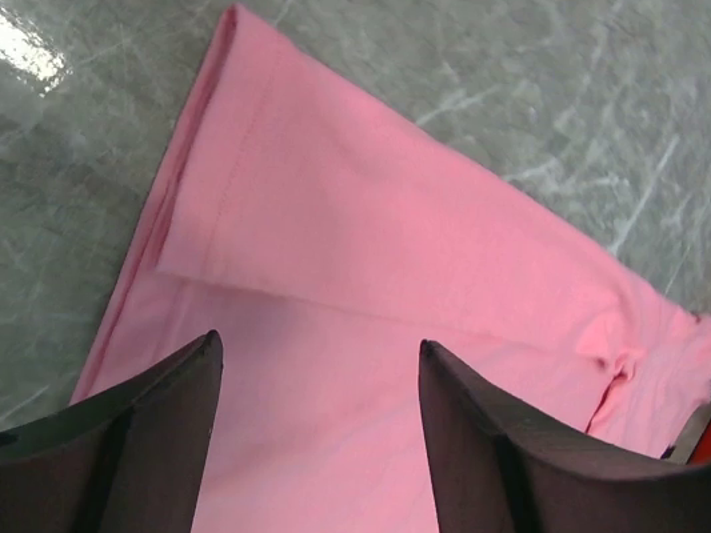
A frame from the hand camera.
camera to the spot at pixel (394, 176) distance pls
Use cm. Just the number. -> 23.4
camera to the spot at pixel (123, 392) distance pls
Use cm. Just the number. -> 9.7
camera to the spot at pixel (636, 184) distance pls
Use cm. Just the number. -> 36.8
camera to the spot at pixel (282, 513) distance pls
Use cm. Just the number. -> 24.7
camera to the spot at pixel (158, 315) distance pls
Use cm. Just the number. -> 18.5
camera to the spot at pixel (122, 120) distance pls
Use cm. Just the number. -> 16.5
